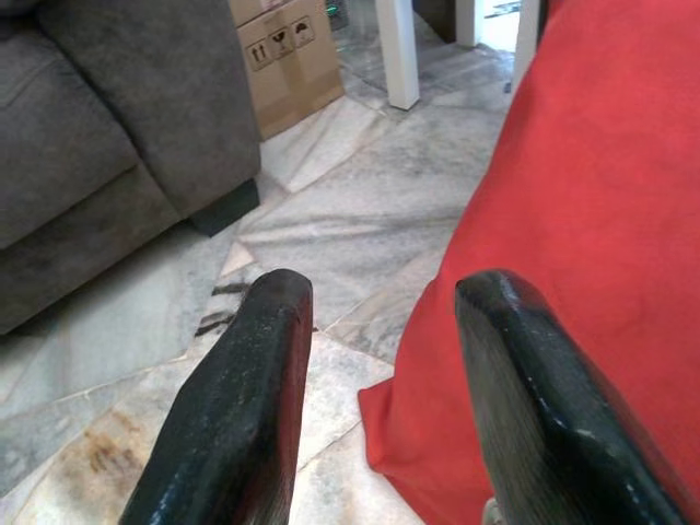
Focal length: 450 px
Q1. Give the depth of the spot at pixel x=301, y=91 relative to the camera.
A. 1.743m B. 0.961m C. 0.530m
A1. B.

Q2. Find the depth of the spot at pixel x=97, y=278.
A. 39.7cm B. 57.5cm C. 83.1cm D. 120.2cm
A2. C.

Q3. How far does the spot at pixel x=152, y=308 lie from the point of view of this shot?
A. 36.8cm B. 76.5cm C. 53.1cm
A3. B.

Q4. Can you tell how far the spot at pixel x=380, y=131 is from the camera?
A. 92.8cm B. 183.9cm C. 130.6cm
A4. A.

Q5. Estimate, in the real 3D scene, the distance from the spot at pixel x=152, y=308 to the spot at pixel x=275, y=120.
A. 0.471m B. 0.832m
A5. A.

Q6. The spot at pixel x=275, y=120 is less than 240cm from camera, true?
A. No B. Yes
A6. B.

